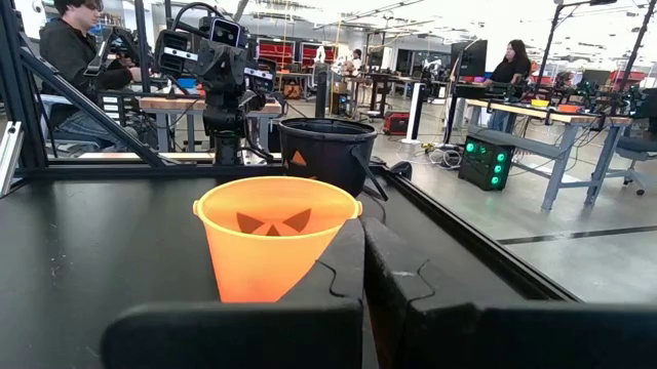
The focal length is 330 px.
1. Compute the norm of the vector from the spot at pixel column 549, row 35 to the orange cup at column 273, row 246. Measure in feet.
Around 16.1 feet.
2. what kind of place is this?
a big, bright workshop or robotics lab
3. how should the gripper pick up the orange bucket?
pinch it gently by the rim
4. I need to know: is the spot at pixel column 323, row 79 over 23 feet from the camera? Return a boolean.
False
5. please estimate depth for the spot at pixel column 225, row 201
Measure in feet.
Around 1.1 feet.
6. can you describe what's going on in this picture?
a dark gripper is reaching over a black table toward an orange bucket with a jack-o'-lantern face, with a black bucket just behind it. another robot arm stands at the far edge of the table. in the background there are people, workbenches and lots of equipment in a large bright room.
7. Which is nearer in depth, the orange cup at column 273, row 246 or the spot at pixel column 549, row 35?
The orange cup at column 273, row 246.
